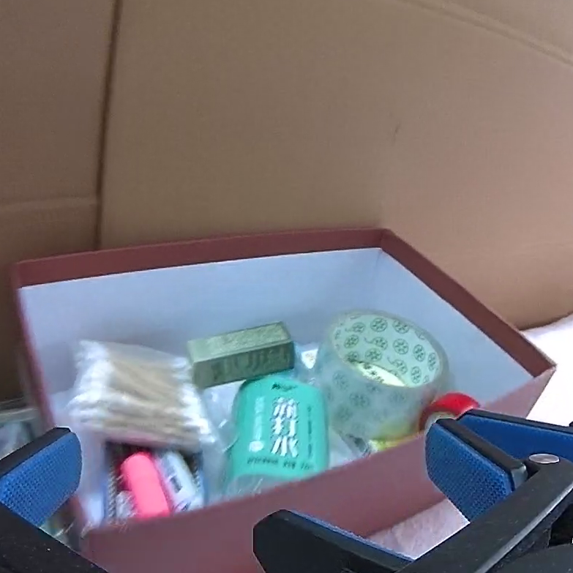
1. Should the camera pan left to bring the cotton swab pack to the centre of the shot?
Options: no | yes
yes
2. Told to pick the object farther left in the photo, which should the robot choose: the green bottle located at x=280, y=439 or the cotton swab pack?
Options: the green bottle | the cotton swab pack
the cotton swab pack
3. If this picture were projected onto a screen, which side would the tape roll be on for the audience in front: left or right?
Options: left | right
right
